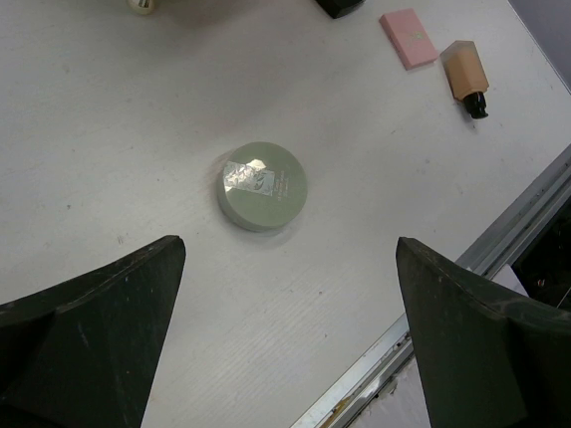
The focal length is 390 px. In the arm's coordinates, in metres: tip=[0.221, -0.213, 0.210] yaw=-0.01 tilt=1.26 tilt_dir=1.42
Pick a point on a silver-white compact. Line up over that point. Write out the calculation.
Silver-white compact: at (261, 185)
Going straight down, the gripper lands at: (201, 295)
Error right in the image ≈ 0.036 m
Error up in the image ≈ 0.090 m
Image right, in the arm's axes = (cos(yaw), sin(yaw)) = (cos(-0.01), sin(-0.01)) = (1.000, -0.010)
Image up, in the arm's axes = (-sin(yaw), cos(yaw)) = (0.010, 1.000)
Move = error right × image right + error up × image up = 0.036 × (1.000, -0.010) + 0.090 × (0.010, 1.000) = (0.037, 0.090) m
Goal = tip + move = (0.221, -0.213) + (0.037, 0.090) = (0.258, -0.123) m
Distance to move = √(0.037² + 0.090²) = 0.097 m
Lined up already (within 0.02 m)? 0.097 ≥ 0.02, so no
